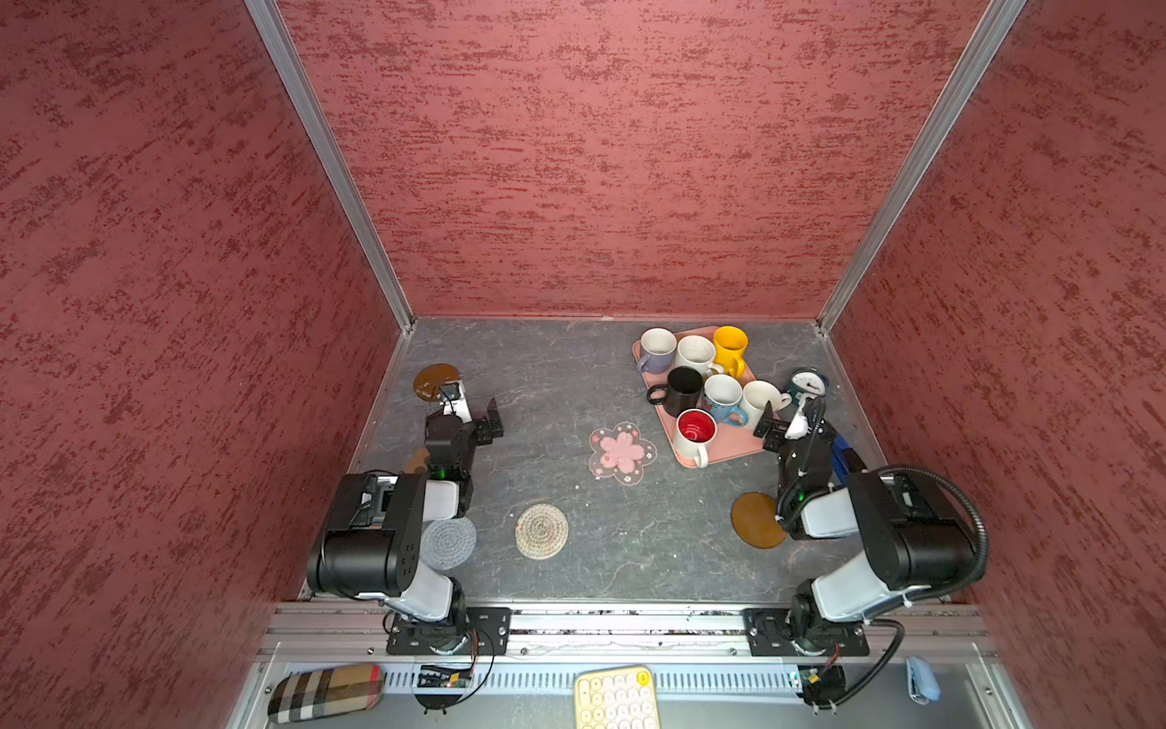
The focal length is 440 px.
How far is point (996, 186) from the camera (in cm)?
74.1
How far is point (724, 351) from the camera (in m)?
1.048
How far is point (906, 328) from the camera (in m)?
0.956
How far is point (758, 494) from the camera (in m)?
0.926
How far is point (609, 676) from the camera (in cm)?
70.6
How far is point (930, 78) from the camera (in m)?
0.800
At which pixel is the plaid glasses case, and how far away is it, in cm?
(311, 692), 68.1 cm
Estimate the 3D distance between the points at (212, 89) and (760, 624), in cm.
120.5
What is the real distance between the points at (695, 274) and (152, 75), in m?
1.011
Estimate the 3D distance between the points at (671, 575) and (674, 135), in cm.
84.5
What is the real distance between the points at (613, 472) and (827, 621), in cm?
44.9
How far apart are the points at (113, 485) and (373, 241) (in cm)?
69.4
